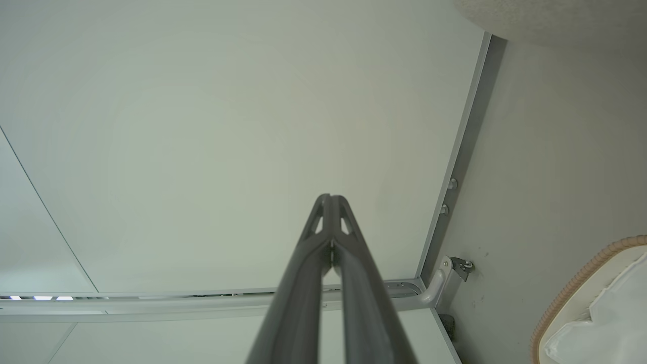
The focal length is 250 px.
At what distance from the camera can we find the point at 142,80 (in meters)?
0.555

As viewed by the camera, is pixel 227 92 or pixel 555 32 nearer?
pixel 555 32

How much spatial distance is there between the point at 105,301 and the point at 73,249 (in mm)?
206

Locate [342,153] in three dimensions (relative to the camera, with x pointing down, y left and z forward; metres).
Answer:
(-0.076, -0.054, 0.689)

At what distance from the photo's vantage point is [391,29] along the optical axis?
1.805ft

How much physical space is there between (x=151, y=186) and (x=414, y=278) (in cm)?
94.6

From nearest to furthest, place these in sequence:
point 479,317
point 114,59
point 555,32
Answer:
1. point 555,32
2. point 114,59
3. point 479,317

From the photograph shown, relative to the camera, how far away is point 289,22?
53.4 centimetres

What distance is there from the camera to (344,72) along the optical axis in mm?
588

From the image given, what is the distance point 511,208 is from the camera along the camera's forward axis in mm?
596

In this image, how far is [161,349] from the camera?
0.682 meters

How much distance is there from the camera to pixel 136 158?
2.088ft

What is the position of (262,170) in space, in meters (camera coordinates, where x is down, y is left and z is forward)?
(-0.031, 0.169, 0.690)

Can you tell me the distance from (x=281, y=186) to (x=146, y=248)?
1.597 ft

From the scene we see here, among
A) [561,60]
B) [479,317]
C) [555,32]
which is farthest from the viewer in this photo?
[479,317]

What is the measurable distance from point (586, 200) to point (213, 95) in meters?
0.792

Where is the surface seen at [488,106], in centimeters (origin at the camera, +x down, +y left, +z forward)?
(-20.4, -45.2, 66.7)

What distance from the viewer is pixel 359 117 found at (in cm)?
64.1

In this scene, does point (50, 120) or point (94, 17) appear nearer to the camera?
point (94, 17)

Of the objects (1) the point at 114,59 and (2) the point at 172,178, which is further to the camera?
(2) the point at 172,178

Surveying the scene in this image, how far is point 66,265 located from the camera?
2.517ft

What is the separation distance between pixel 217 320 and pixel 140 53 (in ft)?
2.498

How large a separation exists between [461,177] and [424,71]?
37.3 cm
